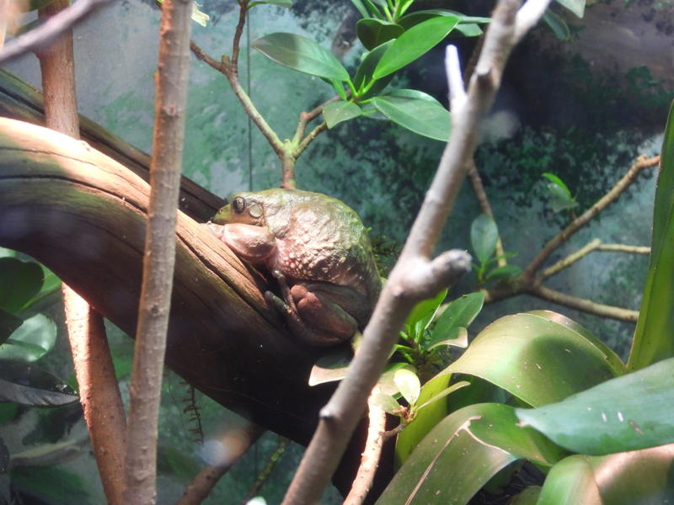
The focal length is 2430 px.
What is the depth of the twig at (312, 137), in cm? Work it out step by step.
Edges: (294, 153), (325, 122)
Actual span ≈ 2.8 cm
Span in the image = sqrt((325 - 294)^2 + (153 - 122)^2) = 44 px
Distance = focal length * actual span / span in the image = 2430 * 2.8 / 44 = 154.6 cm
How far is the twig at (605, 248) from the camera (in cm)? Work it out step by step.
Edges: (540, 272), (649, 246)
Actual span ≈ 7.8 cm
Span in the image = sqrt((649 - 540)^2 + (272 - 246)^2) = 112 px
Distance = focal length * actual span / span in the image = 2430 * 7.8 / 112 = 169.2 cm
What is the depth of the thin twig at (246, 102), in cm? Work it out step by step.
Edges: (192, 41), (285, 153)
Actual span ≈ 9.4 cm
Span in the image = sqrt((285 - 192)^2 + (153 - 41)^2) = 146 px
Distance = focal length * actual span / span in the image = 2430 * 9.4 / 146 = 156.5 cm
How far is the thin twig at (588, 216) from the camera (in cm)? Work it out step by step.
Edges: (523, 281), (649, 157)
Actual span ≈ 12.4 cm
Span in the image = sqrt((649 - 523)^2 + (281 - 157)^2) = 177 px
Distance = focal length * actual span / span in the image = 2430 * 12.4 / 177 = 170.2 cm
